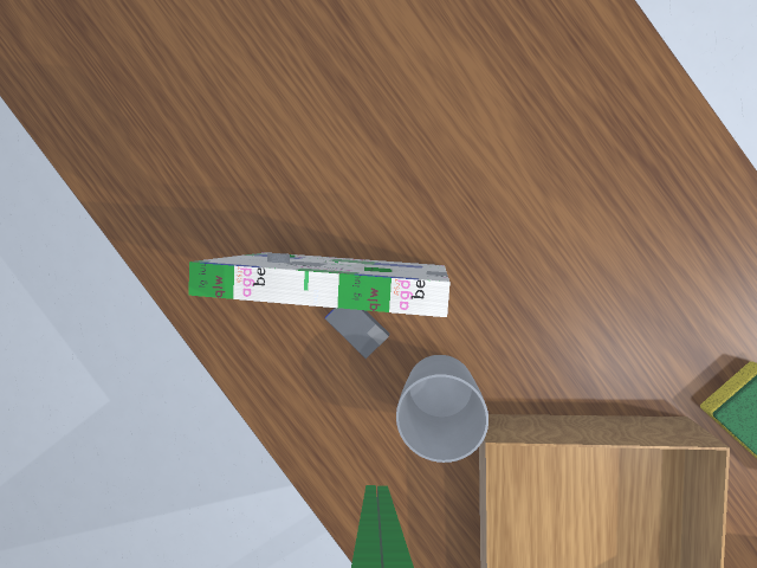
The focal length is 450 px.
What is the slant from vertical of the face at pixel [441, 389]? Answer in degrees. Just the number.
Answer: 90
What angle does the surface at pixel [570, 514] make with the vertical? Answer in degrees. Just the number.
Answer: 90
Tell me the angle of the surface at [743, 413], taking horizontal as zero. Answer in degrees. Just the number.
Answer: 0
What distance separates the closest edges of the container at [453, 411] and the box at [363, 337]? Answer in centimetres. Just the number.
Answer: 4.1
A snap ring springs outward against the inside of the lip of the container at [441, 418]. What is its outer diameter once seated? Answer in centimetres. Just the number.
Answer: 7.5
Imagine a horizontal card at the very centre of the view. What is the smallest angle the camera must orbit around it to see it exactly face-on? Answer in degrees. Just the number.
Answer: 10
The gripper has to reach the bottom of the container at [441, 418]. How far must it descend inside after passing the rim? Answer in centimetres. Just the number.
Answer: 7.9
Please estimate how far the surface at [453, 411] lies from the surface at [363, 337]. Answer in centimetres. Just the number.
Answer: 12.1
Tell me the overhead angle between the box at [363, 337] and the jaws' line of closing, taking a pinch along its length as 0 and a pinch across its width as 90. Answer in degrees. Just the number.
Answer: 42
